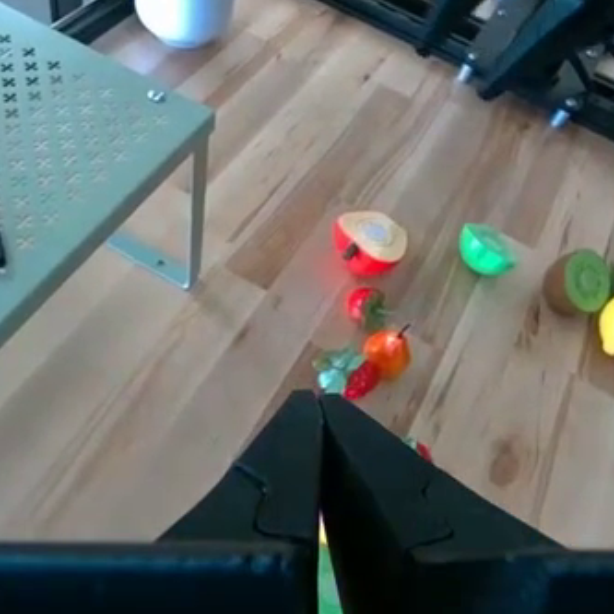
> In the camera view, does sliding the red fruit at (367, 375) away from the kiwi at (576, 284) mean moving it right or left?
left
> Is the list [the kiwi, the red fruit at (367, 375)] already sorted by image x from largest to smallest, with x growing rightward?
yes
